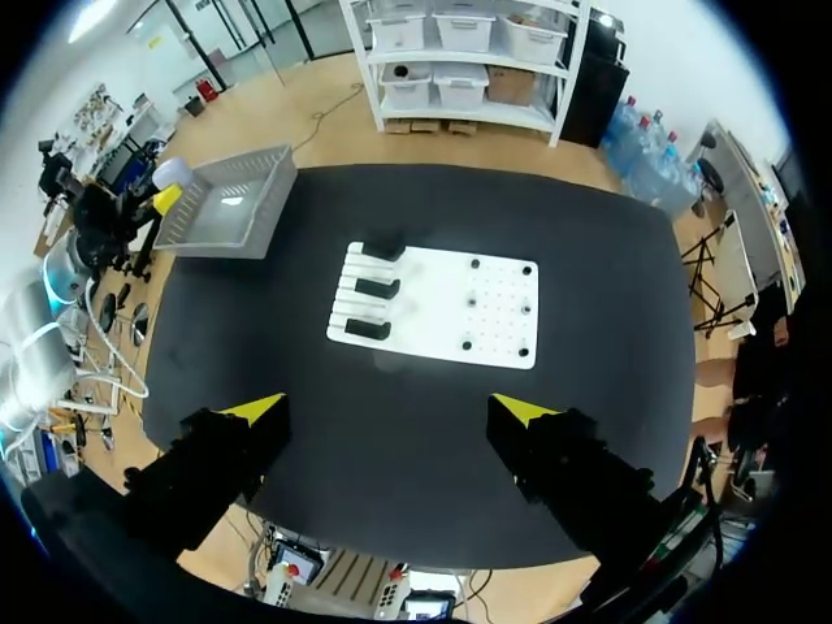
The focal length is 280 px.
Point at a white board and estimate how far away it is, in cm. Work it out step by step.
Pixel: (455, 311)
Endpoints: (429, 357), (443, 251)
Size in pixels = sqrt((443 - 429)**2 + (357 - 251)**2) = 107 px
Actual size ~ 15.7 cm
Distance from the camera = focal length * actual size / size in pixels = 280 * 15.7 / 107 = 41.1 cm
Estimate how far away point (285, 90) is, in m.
2.093
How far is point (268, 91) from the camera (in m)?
2.175
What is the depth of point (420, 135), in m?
1.524
